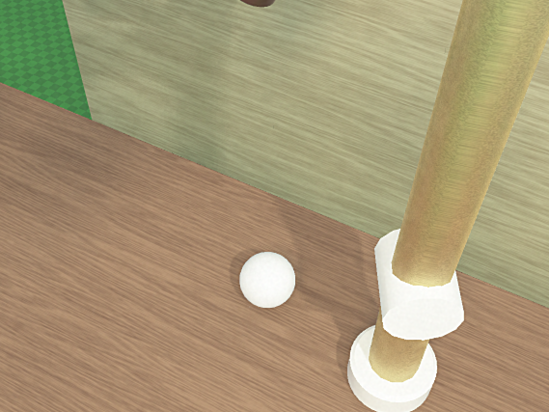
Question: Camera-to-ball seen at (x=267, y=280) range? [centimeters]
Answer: 68 centimeters.

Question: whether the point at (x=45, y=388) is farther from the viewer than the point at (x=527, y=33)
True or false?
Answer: True.

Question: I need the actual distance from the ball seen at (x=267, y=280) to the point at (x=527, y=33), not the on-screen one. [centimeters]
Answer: 40 centimeters.

